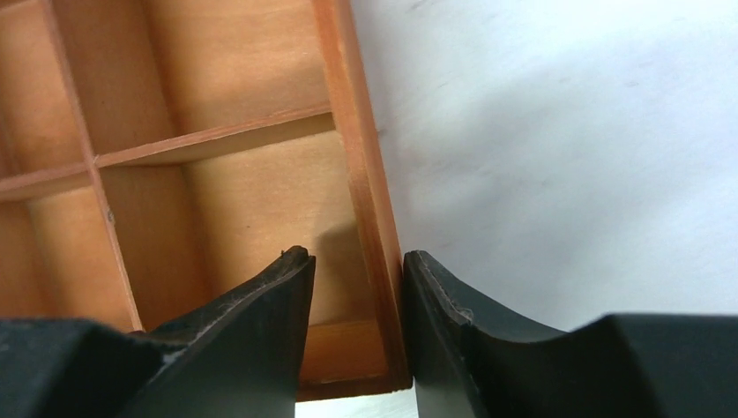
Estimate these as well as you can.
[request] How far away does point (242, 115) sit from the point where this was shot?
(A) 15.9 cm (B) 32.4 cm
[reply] A
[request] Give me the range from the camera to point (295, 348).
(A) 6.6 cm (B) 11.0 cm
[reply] B
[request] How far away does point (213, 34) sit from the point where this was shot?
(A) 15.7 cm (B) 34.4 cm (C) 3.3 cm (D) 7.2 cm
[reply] A
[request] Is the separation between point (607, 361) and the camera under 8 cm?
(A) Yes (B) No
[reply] A
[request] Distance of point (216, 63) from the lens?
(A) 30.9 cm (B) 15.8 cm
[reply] B
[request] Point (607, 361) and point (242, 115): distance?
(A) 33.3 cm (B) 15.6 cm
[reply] B
